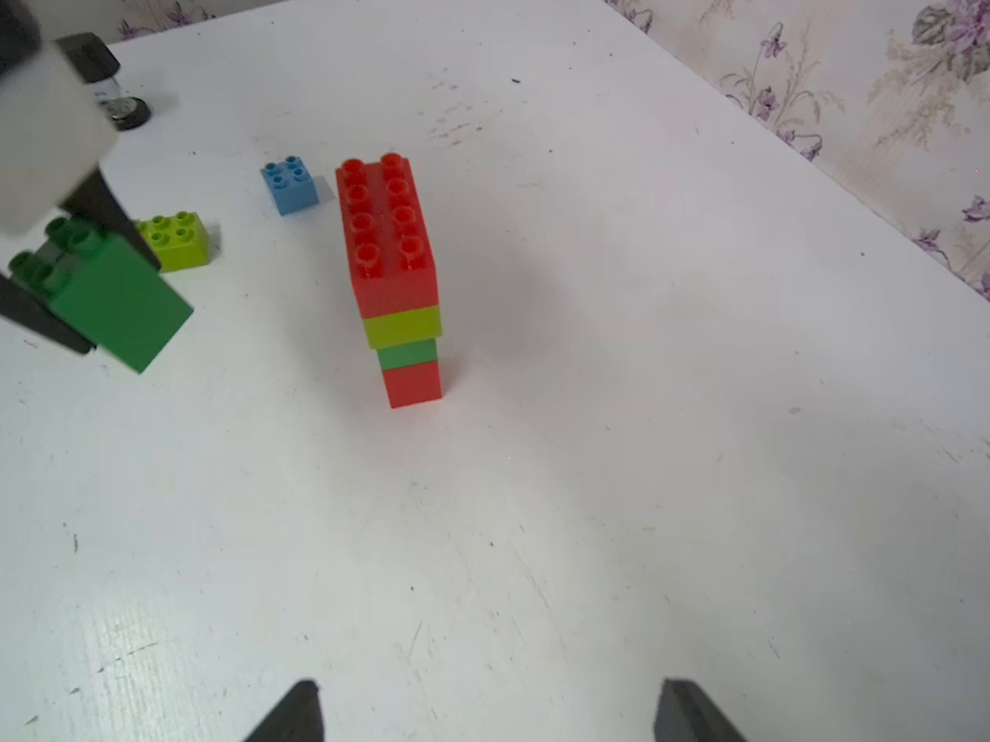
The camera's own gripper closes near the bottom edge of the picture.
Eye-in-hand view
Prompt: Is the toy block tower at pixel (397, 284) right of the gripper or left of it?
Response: Left.

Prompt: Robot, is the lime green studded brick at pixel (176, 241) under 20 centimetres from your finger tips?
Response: No.

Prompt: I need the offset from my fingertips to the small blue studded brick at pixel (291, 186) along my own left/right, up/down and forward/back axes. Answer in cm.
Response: 15.0 centimetres to the left, 5.0 centimetres up, 36.5 centimetres forward.

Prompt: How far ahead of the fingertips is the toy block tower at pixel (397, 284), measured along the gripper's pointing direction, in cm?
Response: Around 14.6 centimetres.

